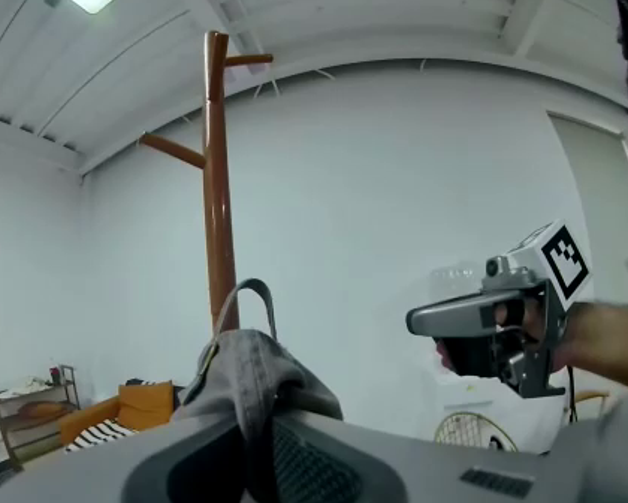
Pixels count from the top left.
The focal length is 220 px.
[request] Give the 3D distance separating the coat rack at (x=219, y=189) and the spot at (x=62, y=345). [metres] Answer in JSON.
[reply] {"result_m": 2.29}
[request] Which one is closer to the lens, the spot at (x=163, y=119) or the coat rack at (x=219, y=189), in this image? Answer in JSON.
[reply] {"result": "coat rack at (x=219, y=189)"}
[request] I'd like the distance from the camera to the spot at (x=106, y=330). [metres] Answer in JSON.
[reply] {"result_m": 1.30}
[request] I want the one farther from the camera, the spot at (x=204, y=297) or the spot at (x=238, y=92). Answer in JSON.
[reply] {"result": "spot at (x=238, y=92)"}
